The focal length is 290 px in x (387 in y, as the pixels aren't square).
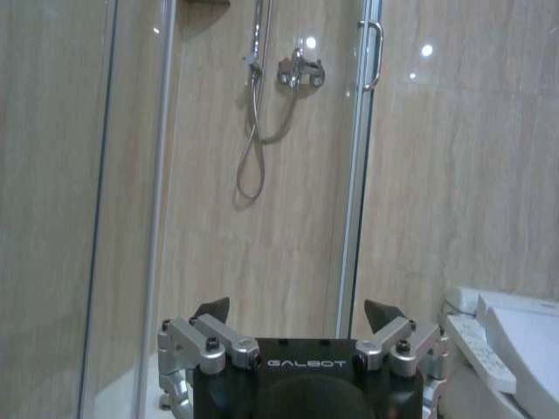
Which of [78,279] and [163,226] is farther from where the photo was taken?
[163,226]

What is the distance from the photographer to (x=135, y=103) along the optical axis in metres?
0.510

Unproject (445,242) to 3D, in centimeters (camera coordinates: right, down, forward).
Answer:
(65.7, 9.2, 114.6)

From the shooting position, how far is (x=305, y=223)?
1214mm

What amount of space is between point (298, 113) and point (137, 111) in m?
0.822

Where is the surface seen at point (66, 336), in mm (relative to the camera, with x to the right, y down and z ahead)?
(-380, 165, 500)

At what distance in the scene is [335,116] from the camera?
1.221m

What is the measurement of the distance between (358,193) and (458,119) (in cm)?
64.9

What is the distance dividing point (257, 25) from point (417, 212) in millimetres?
915

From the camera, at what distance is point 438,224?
115.3 cm

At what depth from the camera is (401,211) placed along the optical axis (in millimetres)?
1175

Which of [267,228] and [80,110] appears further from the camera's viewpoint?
[267,228]

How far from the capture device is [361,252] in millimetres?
1187

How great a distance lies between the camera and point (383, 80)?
46.52 inches

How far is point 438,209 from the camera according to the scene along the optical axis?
115.6 centimetres

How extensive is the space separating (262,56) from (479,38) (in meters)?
0.898

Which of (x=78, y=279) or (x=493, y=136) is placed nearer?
(x=78, y=279)

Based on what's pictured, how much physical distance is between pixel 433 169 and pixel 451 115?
18.1cm

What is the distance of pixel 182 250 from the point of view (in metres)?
1.279

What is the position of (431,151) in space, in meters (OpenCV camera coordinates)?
(0.612, -0.186, 1.168)

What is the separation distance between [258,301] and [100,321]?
0.777 metres
